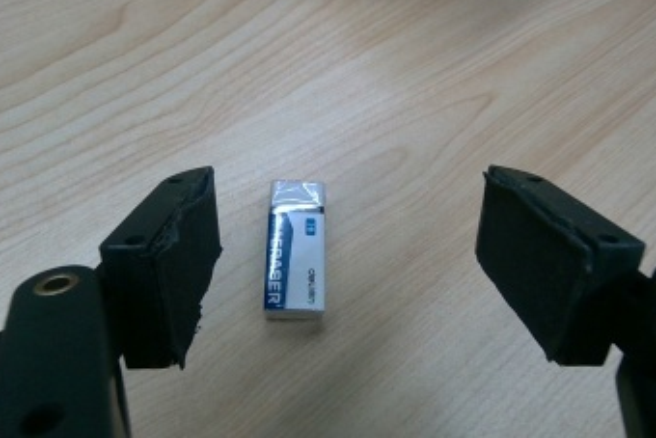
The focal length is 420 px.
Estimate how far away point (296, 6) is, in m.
0.19
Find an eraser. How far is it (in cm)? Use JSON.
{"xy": [296, 238], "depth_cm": 12.7}
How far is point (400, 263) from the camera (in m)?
0.14
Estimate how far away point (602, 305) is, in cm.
7.1
